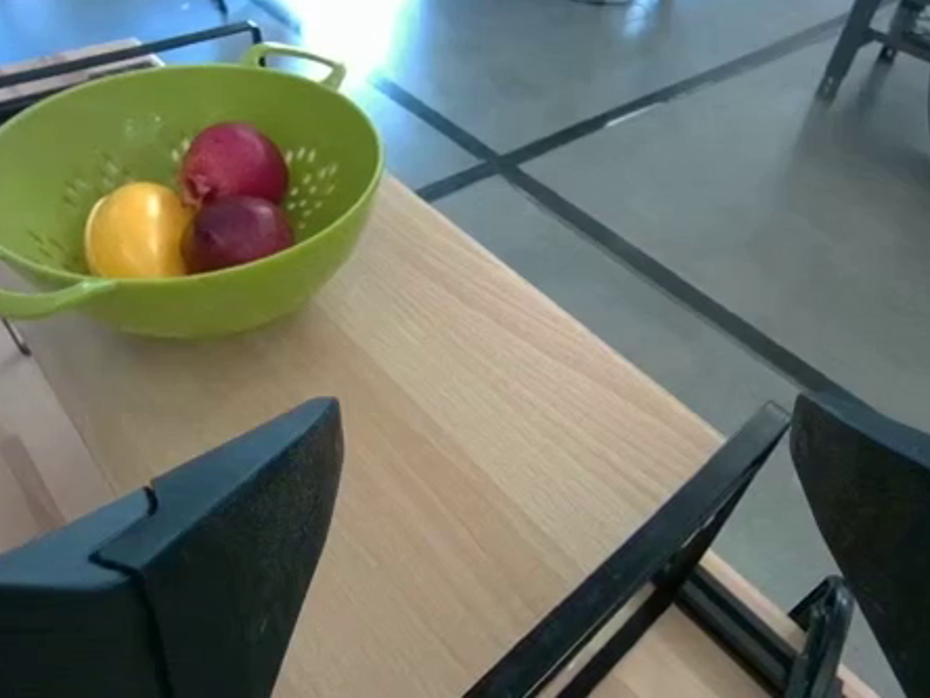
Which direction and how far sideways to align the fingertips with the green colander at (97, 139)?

Estimate: 19.9 cm to the left.

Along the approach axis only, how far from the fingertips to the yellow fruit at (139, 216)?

17.9 cm from the fingertips.

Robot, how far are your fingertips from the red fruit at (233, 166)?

roughly 24.7 cm

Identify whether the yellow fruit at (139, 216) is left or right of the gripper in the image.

Left, no doubt.

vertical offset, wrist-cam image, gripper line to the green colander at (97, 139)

2.5 cm up in the wrist view.

